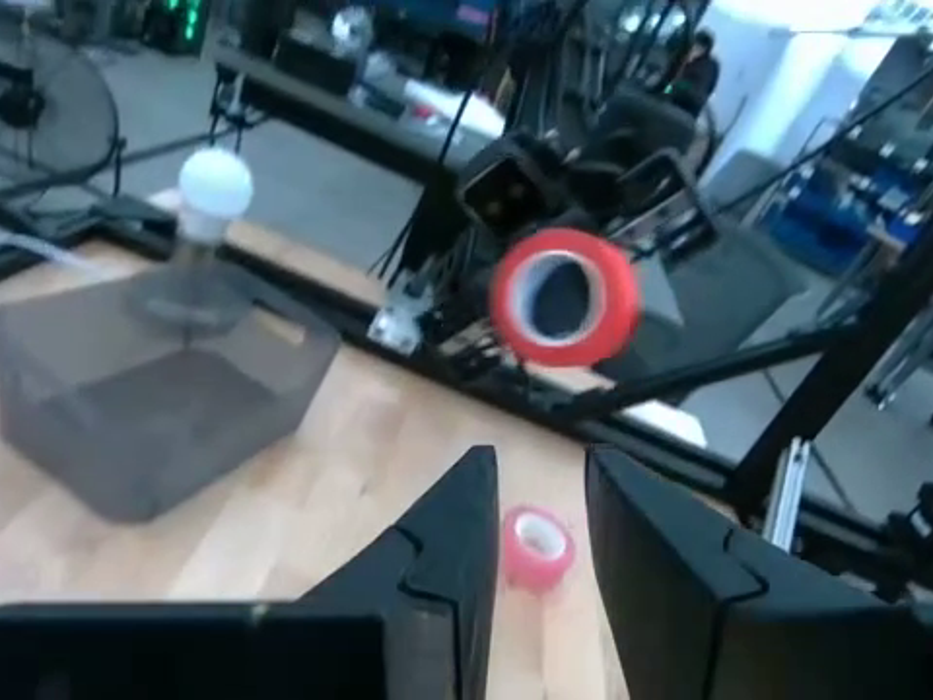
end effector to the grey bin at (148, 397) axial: 0.327 m
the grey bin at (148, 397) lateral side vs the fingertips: left
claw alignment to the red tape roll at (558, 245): right 0.024 m and up 0.006 m
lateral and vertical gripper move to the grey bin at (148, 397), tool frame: left 0.256 m and down 0.131 m
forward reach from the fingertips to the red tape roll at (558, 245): 0.183 m
